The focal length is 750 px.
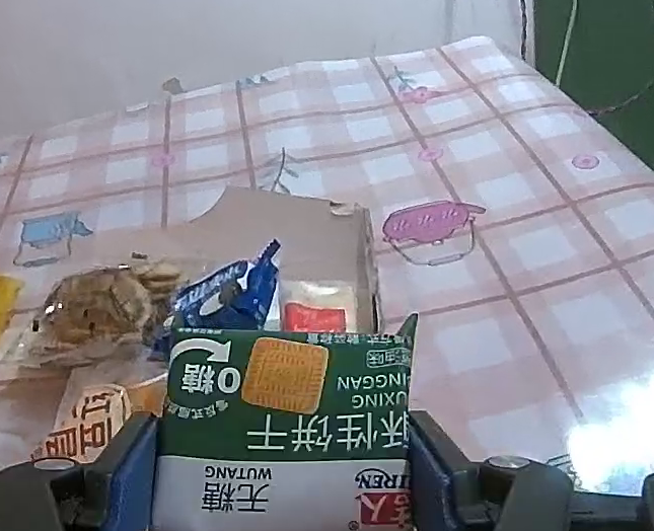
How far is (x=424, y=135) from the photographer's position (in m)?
0.554

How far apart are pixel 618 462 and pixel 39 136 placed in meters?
0.547

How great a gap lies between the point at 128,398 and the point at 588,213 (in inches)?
11.74

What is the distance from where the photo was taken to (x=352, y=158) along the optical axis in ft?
1.769

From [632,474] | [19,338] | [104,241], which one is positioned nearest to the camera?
[632,474]

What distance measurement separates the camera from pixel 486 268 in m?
0.416

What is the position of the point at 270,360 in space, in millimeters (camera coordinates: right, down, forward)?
(-9, 15, 122)

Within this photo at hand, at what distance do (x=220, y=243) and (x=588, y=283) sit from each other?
0.210 m

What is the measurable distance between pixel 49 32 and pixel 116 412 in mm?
935

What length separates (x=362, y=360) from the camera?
12.1cm

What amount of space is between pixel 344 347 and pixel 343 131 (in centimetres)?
46.7

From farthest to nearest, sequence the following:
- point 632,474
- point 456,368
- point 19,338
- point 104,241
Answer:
point 104,241
point 19,338
point 456,368
point 632,474

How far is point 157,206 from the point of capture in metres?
0.513

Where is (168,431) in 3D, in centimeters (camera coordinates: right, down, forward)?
(-2.6, 2.7, 11.8)

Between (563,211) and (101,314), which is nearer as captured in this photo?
(101,314)

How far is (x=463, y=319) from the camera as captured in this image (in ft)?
1.264

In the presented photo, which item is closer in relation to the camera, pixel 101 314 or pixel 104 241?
pixel 101 314

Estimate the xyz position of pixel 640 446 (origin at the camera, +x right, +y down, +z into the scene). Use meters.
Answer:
(0.137, 0.079, 0.300)

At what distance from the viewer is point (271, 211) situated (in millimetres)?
424

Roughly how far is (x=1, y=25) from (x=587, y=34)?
88.9 centimetres

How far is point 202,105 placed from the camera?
2.096 feet

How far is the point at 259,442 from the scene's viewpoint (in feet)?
0.382

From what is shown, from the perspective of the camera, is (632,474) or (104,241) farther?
(104,241)
